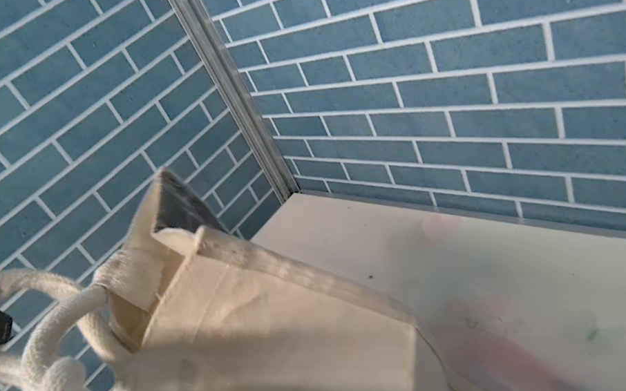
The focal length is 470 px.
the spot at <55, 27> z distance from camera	632 millimeters
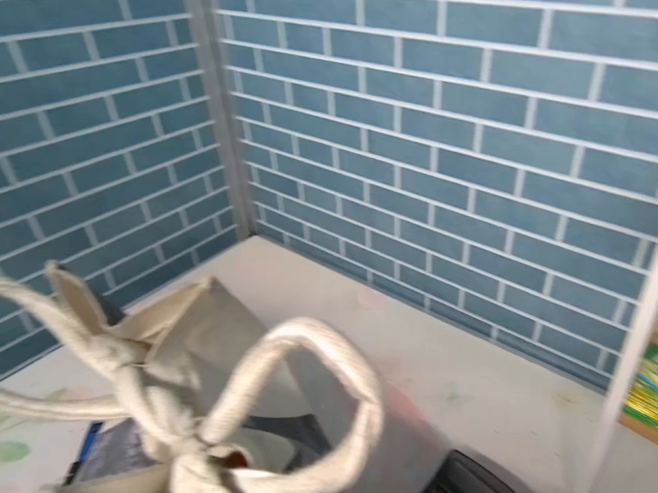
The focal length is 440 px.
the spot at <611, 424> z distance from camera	342 millimeters
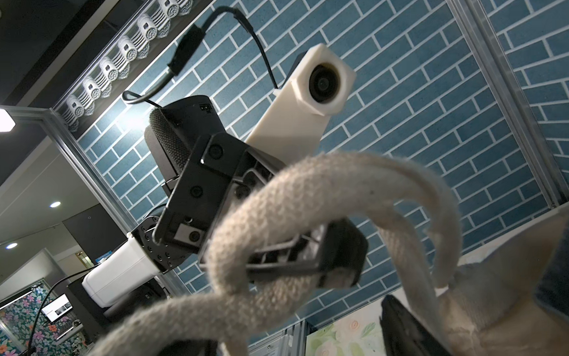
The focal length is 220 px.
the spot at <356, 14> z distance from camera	514 millimeters
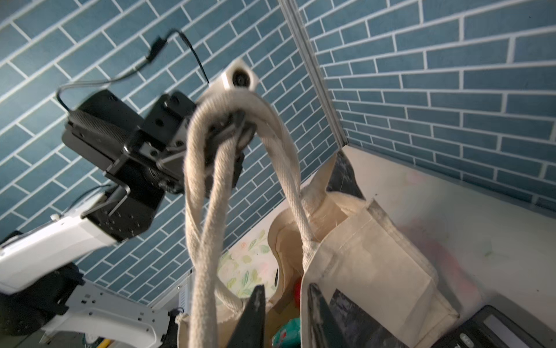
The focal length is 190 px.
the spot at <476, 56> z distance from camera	326 millimeters
